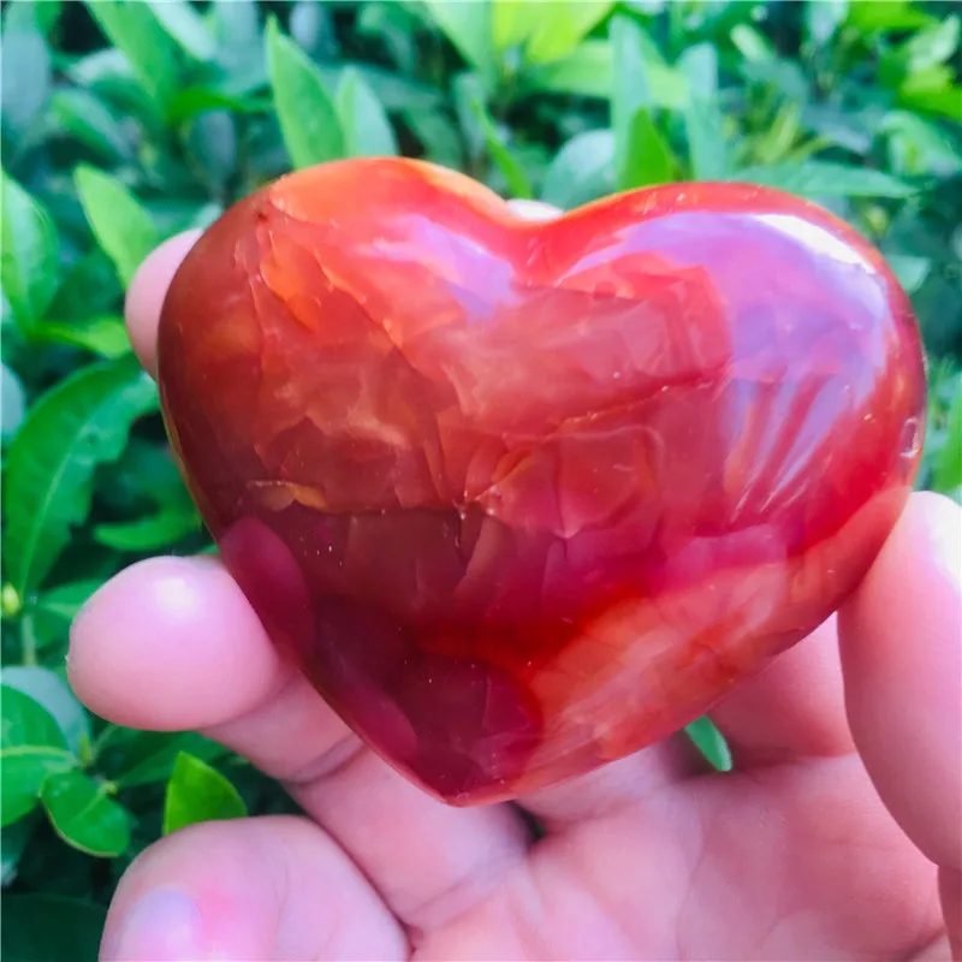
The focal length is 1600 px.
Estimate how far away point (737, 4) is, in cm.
26.0
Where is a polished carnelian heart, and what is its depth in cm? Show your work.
Location: (538, 449)
Edge pixels: (171, 437), (916, 461)
Size in the image = √((916 − 171)² + (461 − 437)²) = 745 px
True size ≈ 7.7 cm
Depth = focal length × true size / size in the image = 1600 × 7.7 / 745 = 16.5 cm
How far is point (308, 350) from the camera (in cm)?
16.7
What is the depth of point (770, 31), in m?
0.289
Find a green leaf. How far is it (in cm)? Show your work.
Location: (827, 179)
Edge pixels: (734, 174), (916, 191)
Size in the image = √((916 − 734)² + (191 − 174)²) = 183 px
True size ≈ 2.7 cm
Depth = focal length × true size / size in the image = 1600 × 2.7 / 183 = 23.6 cm
